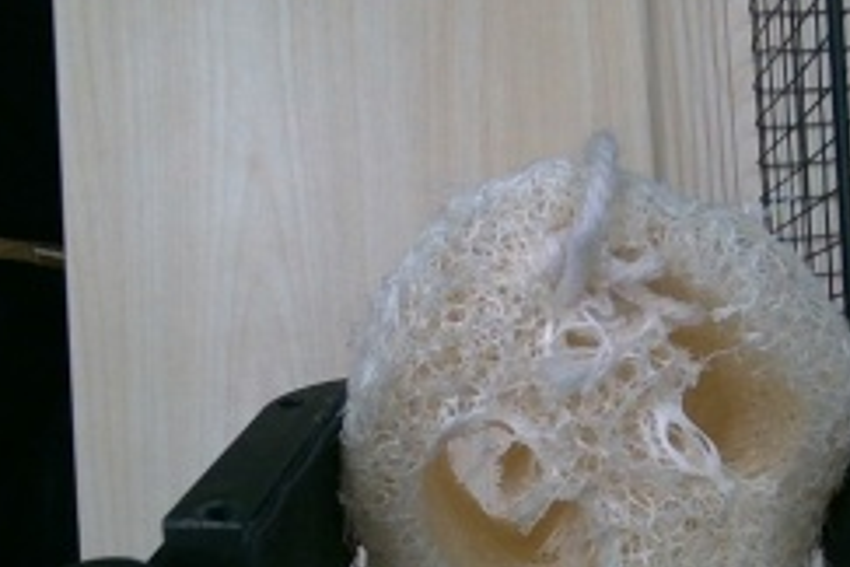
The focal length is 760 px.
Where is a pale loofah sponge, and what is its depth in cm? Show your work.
Location: (606, 400)
Edge pixels: (374, 310), (807, 553)
Size in pixels = √((807 − 374)² + (553 − 310)²) = 497 px
Real size ≈ 5.2 cm
Distance = focal length × real size ÷ size in pixels = 760 × 5.2 ÷ 497 = 8.0 cm
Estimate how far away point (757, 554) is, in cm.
7.7
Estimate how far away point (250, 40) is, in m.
0.266
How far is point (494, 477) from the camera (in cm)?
7.7
